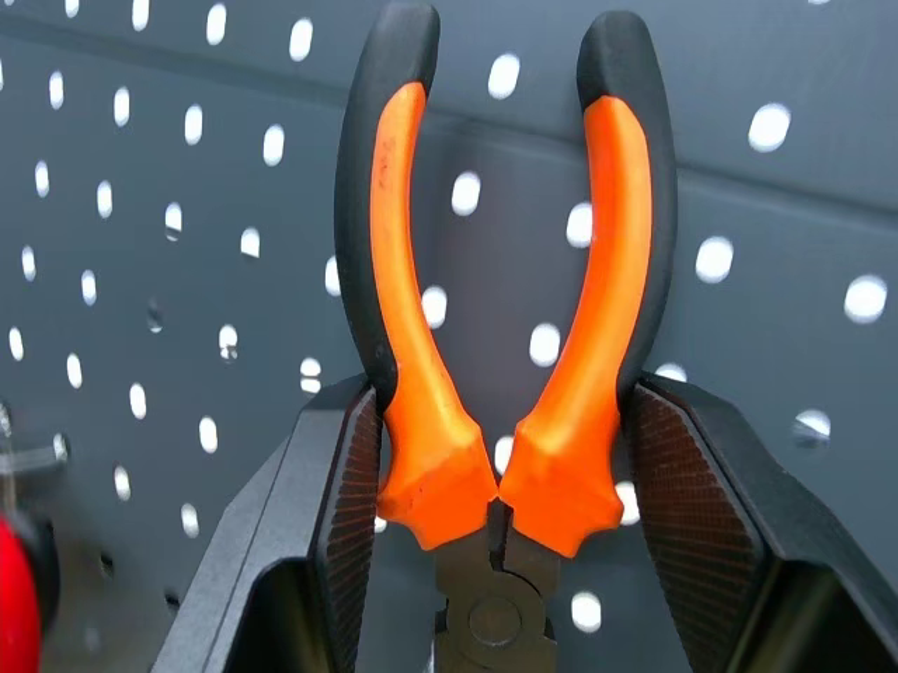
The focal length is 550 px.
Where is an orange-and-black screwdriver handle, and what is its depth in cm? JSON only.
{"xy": [556, 487], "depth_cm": 8.7}
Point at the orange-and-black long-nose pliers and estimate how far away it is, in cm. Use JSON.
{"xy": [497, 553], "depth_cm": 9.2}
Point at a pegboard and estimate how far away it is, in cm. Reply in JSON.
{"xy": [780, 318], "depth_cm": 9.6}
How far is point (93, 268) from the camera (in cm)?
14.2
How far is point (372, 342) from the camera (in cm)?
8.8
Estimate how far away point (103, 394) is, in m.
0.143
